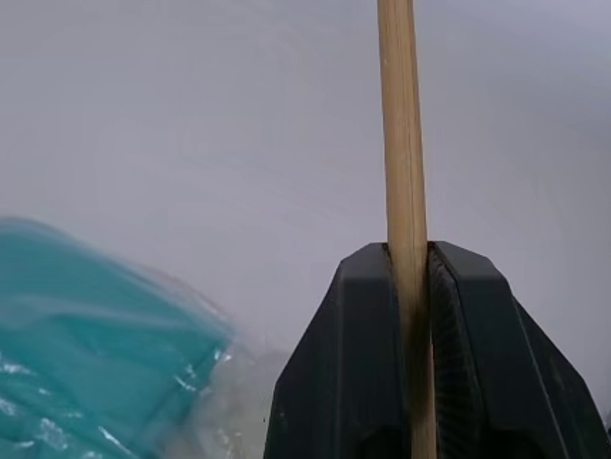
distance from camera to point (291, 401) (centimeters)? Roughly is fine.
roughly 7 cm
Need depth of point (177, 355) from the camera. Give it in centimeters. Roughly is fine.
roughly 41 cm
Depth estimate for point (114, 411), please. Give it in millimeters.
roughly 368 mm
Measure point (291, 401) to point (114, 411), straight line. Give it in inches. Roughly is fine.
roughly 13 in
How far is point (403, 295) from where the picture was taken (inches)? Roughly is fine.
roughly 4 in
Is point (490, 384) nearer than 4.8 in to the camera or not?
yes
